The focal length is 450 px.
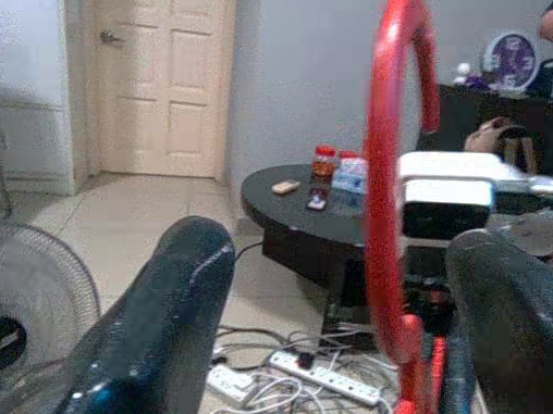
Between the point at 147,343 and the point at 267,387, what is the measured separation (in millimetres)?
1205

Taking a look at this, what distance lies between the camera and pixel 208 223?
0.10 meters

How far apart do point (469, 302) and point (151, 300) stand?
2.41 inches

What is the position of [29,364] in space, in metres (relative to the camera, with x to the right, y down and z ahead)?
(-0.484, 0.310, 0.899)

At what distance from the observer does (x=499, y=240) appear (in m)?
0.08

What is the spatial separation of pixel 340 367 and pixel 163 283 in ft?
4.30

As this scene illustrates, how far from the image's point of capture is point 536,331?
66mm

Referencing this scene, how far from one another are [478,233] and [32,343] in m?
0.99

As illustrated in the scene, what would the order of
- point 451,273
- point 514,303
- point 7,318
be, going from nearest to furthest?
point 514,303 → point 451,273 → point 7,318

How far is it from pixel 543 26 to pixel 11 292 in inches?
53.63

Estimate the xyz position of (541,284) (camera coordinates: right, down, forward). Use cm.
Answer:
(4.4, 1.3, 7.1)

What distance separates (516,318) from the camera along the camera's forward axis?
71 mm

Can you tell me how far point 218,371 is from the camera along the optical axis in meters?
1.17

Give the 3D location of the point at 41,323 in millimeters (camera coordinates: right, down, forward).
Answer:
(-469, 233, 913)

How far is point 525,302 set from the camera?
0.07m

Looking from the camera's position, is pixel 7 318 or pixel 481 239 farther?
pixel 7 318

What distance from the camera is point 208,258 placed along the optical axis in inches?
3.25

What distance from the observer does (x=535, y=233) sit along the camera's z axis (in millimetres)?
293

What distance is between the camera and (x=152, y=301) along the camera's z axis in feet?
0.23

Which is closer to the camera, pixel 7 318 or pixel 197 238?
pixel 197 238

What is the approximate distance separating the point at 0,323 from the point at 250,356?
0.66 m

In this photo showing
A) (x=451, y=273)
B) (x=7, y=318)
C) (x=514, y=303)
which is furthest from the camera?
(x=7, y=318)
